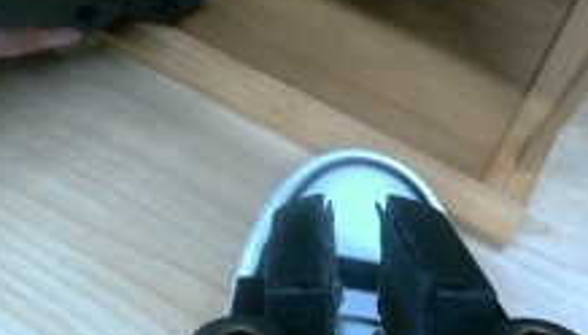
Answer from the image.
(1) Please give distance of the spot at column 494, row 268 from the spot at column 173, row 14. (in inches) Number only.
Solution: 7.2
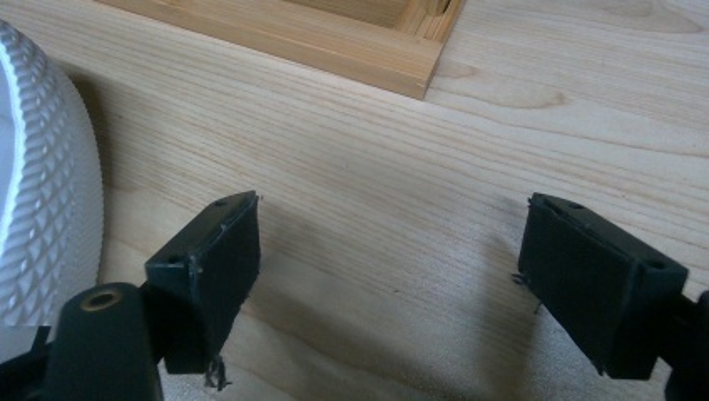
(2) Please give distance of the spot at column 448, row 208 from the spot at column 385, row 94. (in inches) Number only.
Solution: 2.0
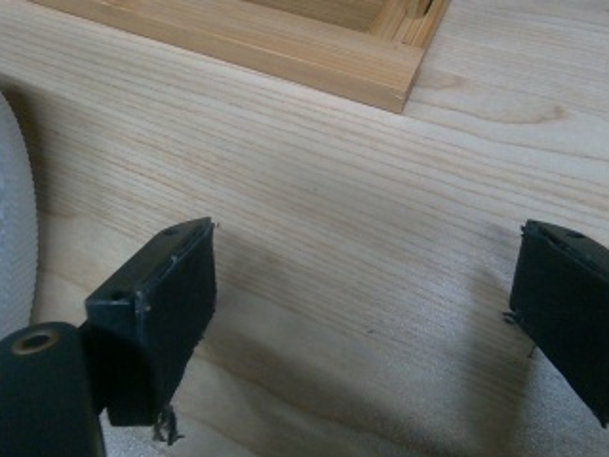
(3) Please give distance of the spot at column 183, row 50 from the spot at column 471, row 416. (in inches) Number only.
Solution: 5.8
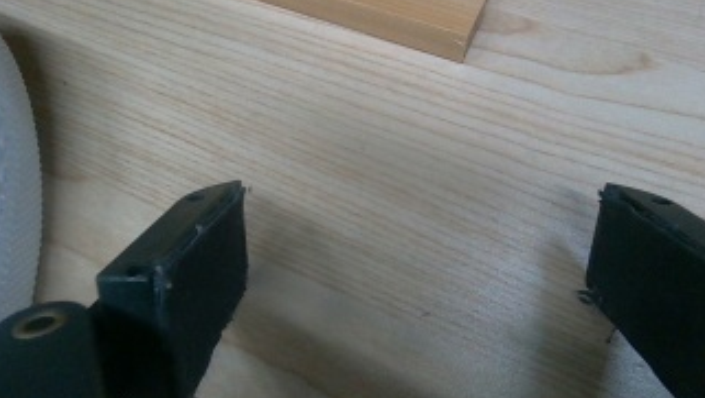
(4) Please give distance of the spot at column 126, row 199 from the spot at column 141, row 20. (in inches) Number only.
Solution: 2.4
